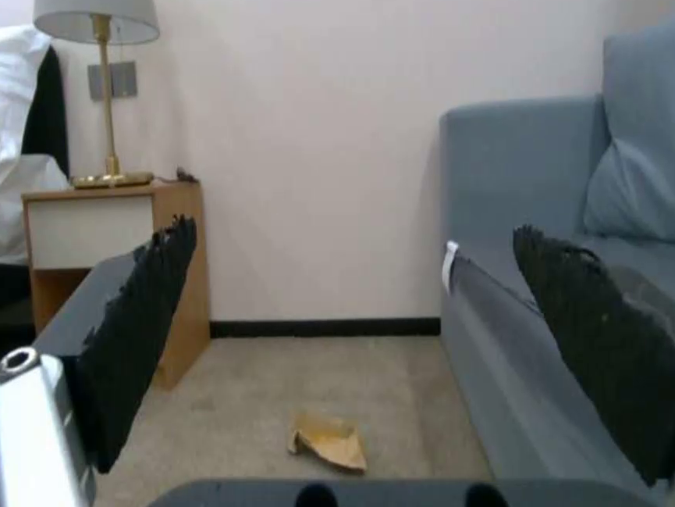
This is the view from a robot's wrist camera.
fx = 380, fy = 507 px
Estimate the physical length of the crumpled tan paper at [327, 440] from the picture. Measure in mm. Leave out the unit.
162
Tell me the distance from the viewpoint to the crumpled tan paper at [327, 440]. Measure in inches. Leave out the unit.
31.5
